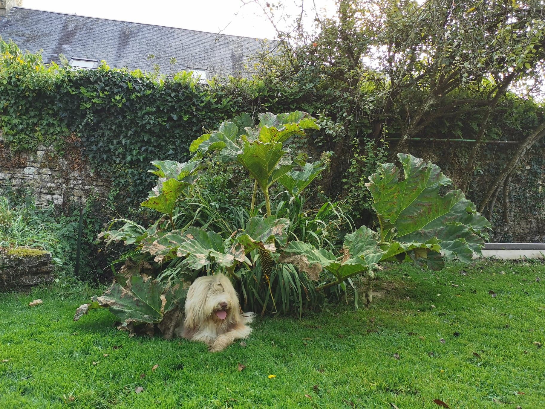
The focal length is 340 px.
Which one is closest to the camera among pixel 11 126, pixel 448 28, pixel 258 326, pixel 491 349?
pixel 491 349

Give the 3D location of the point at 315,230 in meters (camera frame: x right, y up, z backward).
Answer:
(0.47, -0.29, -3.71)

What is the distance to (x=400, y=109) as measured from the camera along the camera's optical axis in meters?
5.77

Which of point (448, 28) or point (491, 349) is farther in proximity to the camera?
point (448, 28)

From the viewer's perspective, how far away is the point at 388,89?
5.34m

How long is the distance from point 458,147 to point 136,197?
5911mm

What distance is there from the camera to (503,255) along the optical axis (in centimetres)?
551

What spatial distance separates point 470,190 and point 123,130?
6352 millimetres

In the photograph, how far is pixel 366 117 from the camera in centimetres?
567

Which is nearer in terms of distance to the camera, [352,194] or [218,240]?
[218,240]

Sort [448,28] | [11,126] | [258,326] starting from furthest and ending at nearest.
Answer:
[11,126] > [448,28] > [258,326]

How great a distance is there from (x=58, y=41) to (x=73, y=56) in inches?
50.3

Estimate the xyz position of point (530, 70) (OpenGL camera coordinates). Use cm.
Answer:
(407, 211, -529)

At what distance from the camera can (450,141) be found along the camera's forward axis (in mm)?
6336

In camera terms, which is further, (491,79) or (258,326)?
(491,79)

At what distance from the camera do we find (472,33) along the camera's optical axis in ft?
12.8

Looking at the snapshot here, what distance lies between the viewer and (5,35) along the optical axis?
33.9 ft

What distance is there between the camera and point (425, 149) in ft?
20.8

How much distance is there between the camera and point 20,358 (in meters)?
2.19

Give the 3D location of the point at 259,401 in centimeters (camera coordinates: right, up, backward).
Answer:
(-7, -107, -182)

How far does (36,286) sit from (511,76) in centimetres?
721

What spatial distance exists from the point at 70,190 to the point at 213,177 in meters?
2.64

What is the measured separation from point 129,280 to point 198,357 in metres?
0.86
